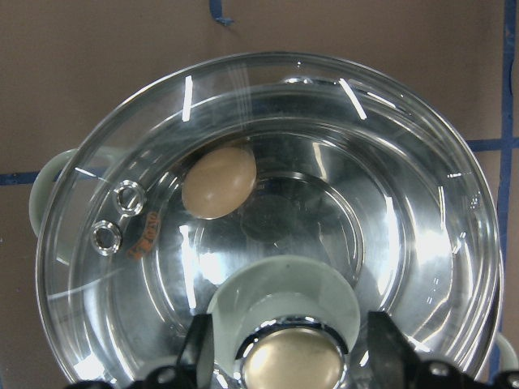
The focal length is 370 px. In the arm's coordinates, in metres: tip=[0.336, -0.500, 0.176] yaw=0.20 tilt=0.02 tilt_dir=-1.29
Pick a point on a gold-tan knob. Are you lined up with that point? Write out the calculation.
Gold-tan knob: pixel (293, 366)
Where the gripper would land: (289, 332)
Error right in the picture ≈ 0.000 m
Error up in the picture ≈ -0.004 m
Picture right, in the arm's axes = (cos(yaw), sin(yaw)) = (cos(0.20), sin(0.20)) = (0.980, 0.199)
Picture up, in the arm's axes = (-sin(yaw), cos(yaw)) = (-0.199, 0.980)
Move = error right × picture right + error up × picture up = 0.000 × (0.980, 0.199) + (-0.004) × (-0.199, 0.980) = (0.001, -0.004) m
New position = tip + move = (0.336, -0.500) + (0.001, -0.004) = (0.337, -0.504) m
Distance to move = √(0.001² + (-0.004)²) = 0.004 m
Lined up (within 0.02 m)? 0.004 < 0.02, so yes
